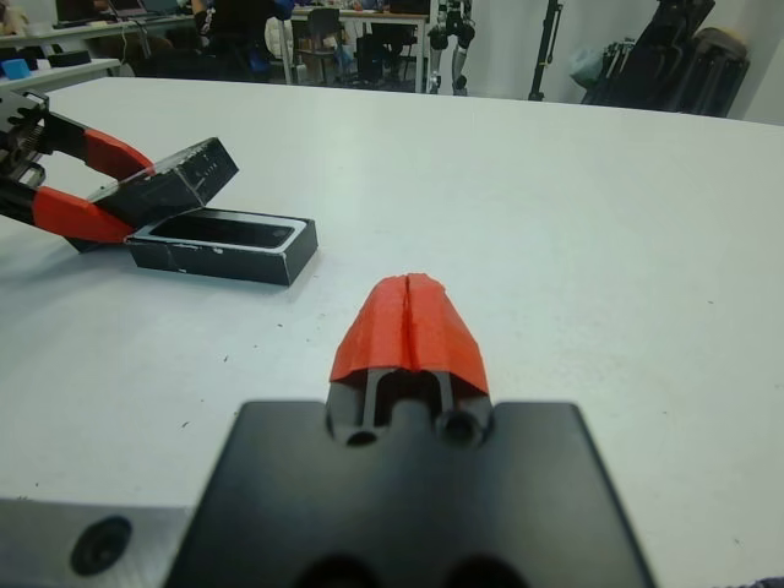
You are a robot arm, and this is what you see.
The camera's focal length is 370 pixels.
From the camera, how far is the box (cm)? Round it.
22 cm
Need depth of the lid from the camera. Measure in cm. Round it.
22 cm
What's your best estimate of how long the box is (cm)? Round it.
11 cm
